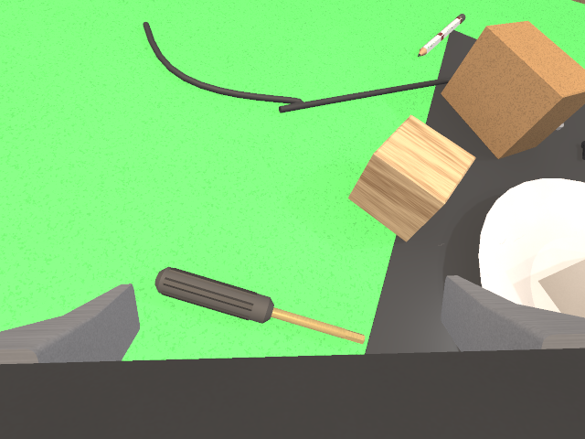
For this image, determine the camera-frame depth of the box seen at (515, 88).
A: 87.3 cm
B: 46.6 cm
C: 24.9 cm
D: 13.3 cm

C: 24.9 cm

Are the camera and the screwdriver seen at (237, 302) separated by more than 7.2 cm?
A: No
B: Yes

B: Yes

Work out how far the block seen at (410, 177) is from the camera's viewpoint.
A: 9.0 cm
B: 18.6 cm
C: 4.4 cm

B: 18.6 cm

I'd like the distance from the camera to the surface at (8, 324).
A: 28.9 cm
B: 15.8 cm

B: 15.8 cm

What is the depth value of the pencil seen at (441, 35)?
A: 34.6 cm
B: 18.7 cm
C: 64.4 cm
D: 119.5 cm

A: 34.6 cm

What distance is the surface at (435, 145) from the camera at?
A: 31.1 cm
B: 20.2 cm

B: 20.2 cm

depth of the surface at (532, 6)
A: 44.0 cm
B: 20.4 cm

A: 44.0 cm

